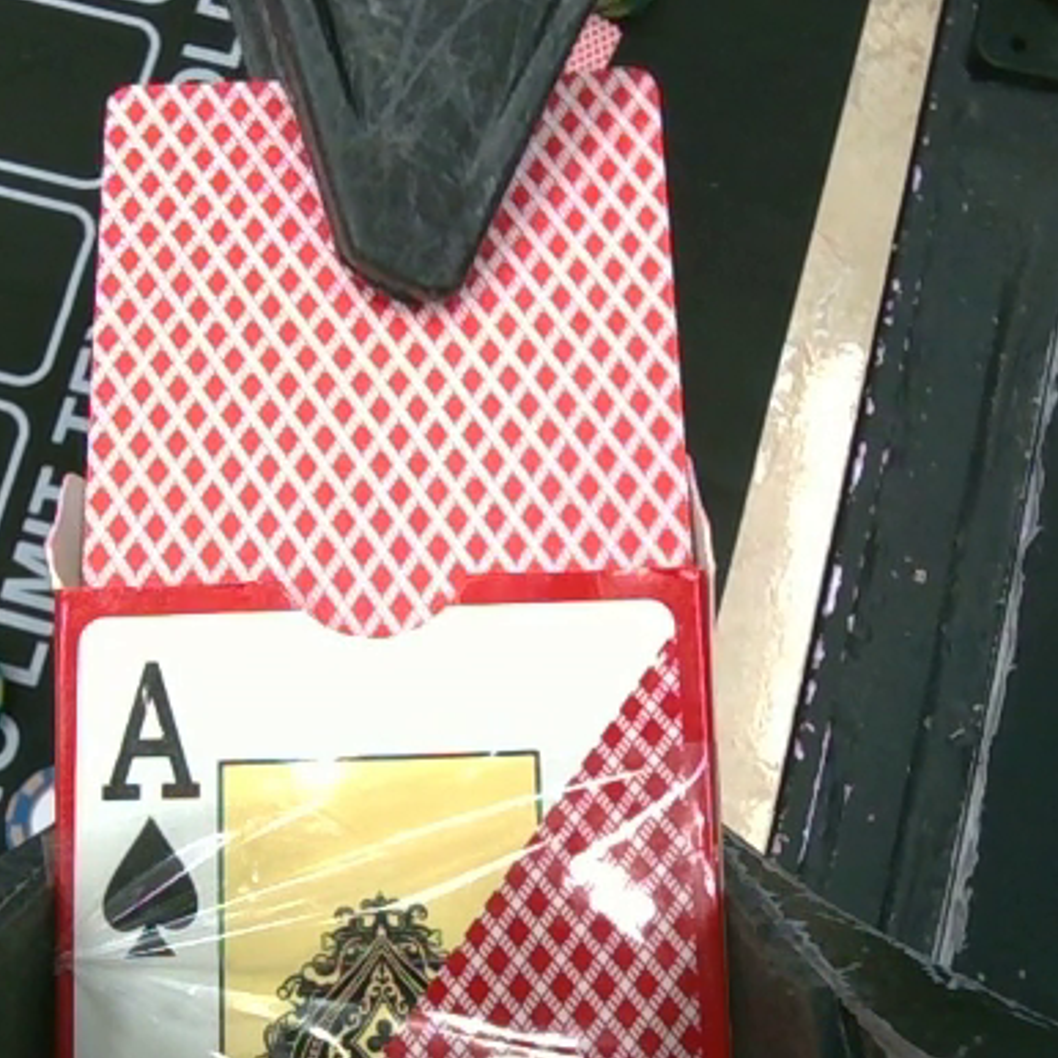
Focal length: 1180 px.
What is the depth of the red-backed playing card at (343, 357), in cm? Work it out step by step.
Real span ≈ 6.2 cm
Edges: (91, 368), (677, 343)
Span in pixels = √((677 - 91)² + (368 - 343)²) = 587 px
Depth = focal length × real span / span in pixels = 1180 × 6.2 / 587 = 12.5 cm
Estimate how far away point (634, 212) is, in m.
0.126
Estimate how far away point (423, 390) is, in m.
0.122
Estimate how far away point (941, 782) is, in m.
0.400
